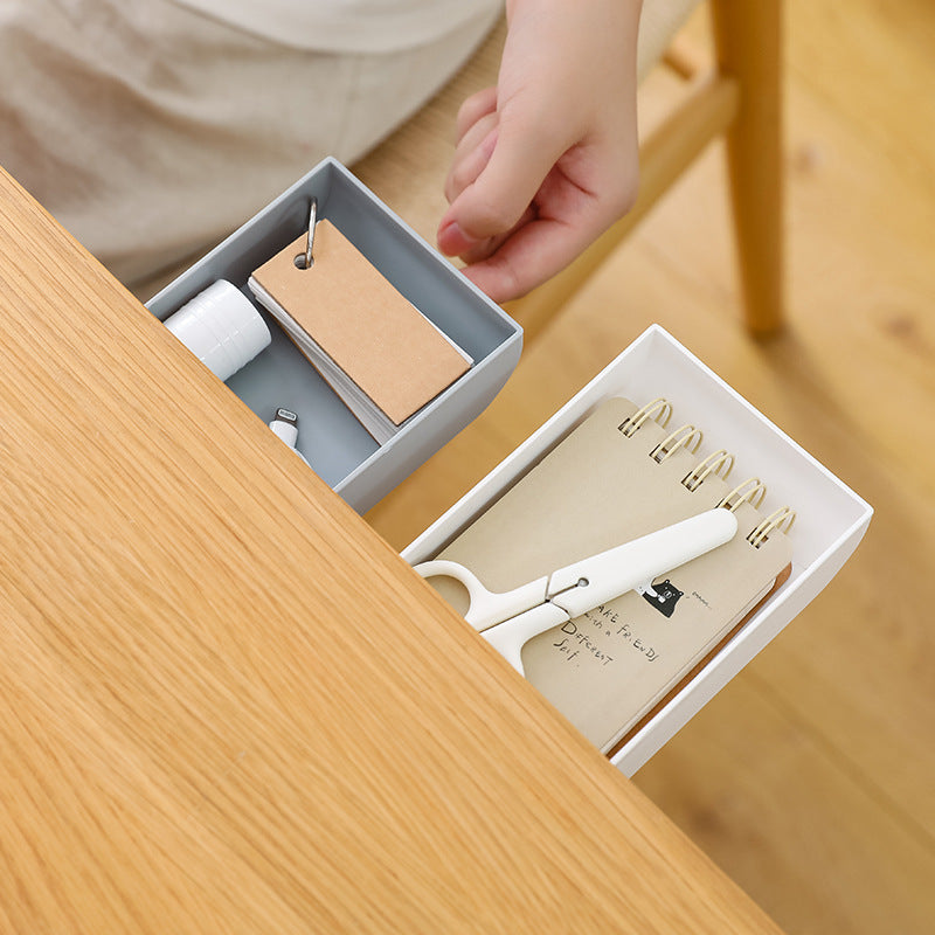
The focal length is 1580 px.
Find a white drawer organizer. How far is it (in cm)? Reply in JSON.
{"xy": [754, 455], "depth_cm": 59.0}
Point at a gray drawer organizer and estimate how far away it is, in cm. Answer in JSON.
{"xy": [302, 379], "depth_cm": 61.9}
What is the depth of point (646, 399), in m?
0.60
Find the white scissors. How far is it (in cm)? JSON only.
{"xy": [582, 582], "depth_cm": 54.1}
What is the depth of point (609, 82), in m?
0.63
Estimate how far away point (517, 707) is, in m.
0.42
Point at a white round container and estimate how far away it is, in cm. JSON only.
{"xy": [221, 329], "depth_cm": 58.3}
